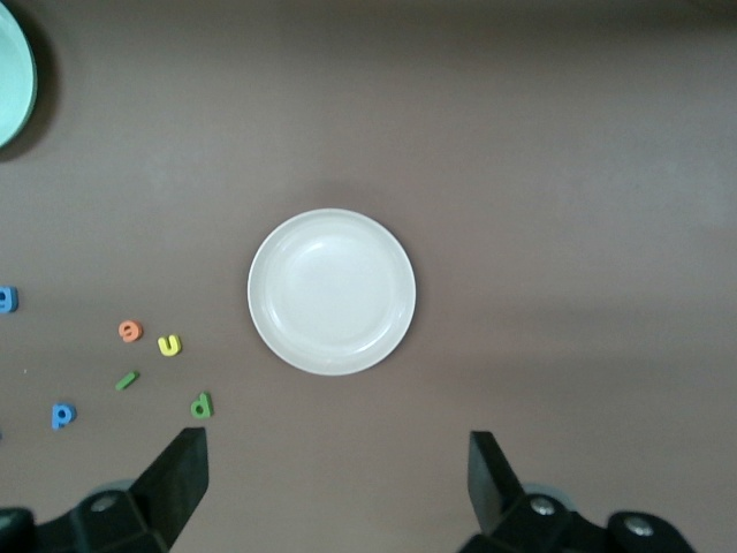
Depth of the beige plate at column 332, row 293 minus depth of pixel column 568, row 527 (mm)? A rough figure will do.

From the camera, the beige plate at column 332, row 293 is more distant than pixel column 568, row 527 by 449 mm.

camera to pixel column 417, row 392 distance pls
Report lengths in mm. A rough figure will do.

The distance from the camera to pixel column 417, row 392 is 563 mm.

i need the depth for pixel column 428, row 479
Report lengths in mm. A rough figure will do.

In camera coordinates, pixel column 428, row 479 has a depth of 576 mm.

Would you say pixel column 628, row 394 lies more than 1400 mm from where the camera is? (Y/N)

N

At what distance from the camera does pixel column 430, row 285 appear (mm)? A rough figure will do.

Pixel column 430, row 285 is at a depth of 546 mm.

